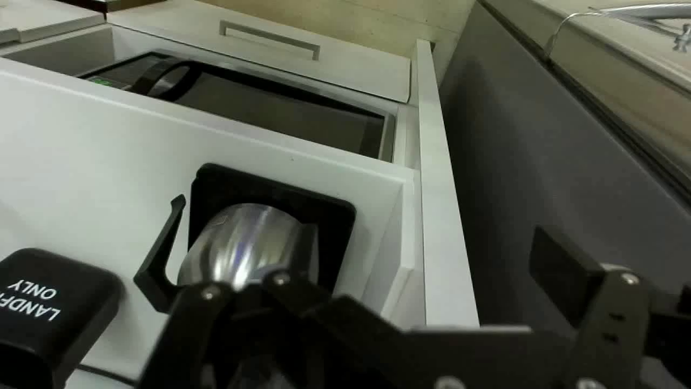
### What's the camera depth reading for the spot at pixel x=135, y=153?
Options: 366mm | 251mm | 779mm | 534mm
534mm

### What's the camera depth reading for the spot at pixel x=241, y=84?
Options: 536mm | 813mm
813mm

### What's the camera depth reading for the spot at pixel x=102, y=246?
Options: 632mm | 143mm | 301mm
632mm

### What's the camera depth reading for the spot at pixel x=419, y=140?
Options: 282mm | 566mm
566mm

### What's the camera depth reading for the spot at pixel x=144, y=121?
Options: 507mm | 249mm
507mm

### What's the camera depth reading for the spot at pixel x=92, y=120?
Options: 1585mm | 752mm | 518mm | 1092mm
518mm

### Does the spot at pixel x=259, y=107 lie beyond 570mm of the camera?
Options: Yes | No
Yes

